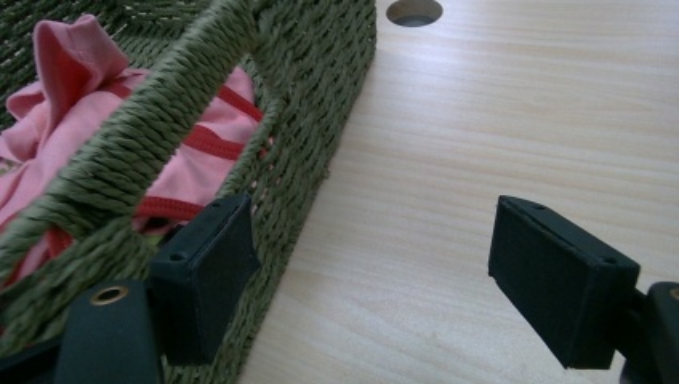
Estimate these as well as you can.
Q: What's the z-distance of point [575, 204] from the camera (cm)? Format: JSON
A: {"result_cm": 18.9}
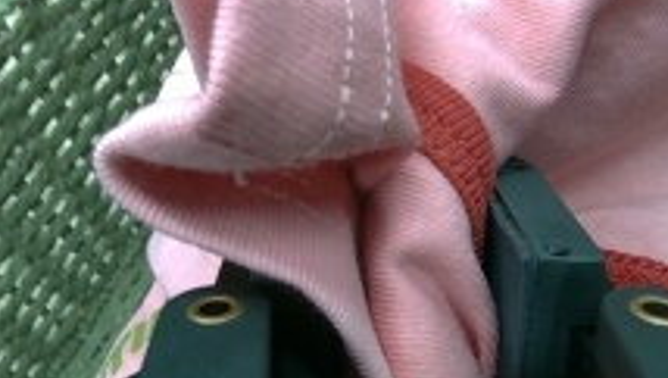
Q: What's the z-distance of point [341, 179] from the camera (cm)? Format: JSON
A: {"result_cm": 8.2}
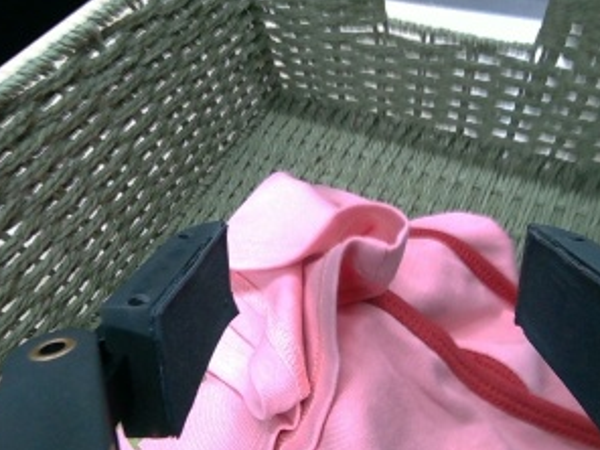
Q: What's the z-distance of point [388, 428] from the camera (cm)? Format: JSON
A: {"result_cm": 13.1}
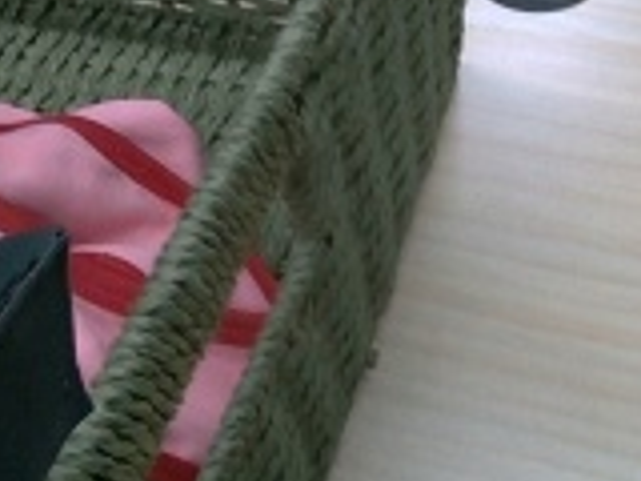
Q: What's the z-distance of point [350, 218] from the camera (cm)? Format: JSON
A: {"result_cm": 20.9}
